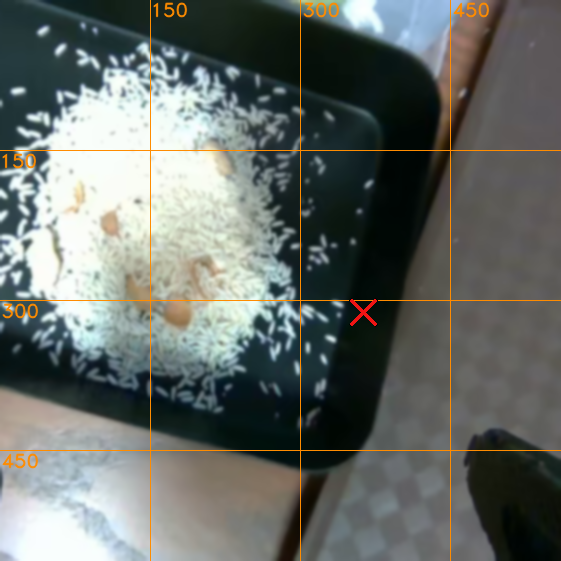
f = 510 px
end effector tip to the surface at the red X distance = 15.3 cm
